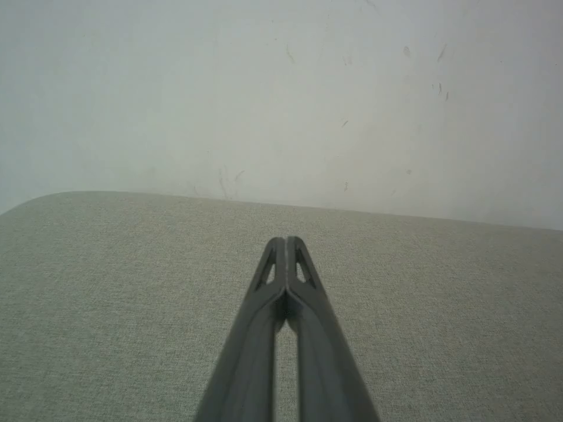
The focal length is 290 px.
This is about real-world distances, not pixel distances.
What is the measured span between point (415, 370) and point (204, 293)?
189 millimetres

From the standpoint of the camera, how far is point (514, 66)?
48.9 cm

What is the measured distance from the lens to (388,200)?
0.624 meters

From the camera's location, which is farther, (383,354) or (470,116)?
(470,116)

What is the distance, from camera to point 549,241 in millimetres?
451

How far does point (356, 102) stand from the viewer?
529 millimetres

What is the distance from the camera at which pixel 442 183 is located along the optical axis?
60.3cm

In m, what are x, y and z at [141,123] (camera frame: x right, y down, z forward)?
(-0.269, -0.166, 0.559)

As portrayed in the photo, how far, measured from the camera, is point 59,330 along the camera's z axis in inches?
9.27

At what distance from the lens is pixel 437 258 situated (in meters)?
0.355

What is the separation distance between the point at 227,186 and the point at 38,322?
1.349 feet

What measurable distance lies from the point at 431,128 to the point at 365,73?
171 millimetres

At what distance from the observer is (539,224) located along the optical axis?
64.6 centimetres

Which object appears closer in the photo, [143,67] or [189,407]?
[189,407]

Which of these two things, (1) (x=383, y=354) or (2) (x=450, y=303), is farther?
(2) (x=450, y=303)

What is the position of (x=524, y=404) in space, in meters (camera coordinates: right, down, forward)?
(0.181, 0.145, 0.203)

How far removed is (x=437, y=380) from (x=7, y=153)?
0.814m
